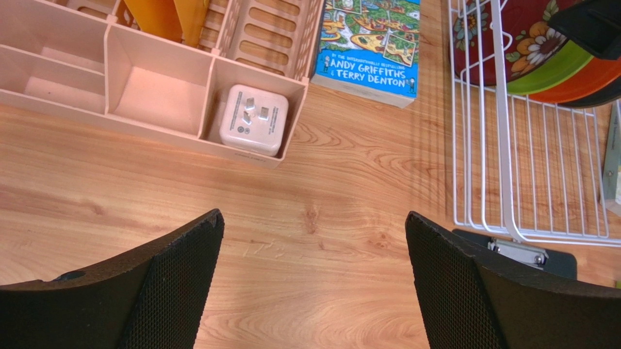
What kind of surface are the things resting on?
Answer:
They are resting on a brown wood-grain surface.
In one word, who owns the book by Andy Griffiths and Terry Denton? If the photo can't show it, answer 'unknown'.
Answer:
Unknown
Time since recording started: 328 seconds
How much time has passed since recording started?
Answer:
328 seconds have passed since recording started.
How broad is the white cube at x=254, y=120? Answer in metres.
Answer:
0.057 meters.
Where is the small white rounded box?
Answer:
In the pale pink organizer
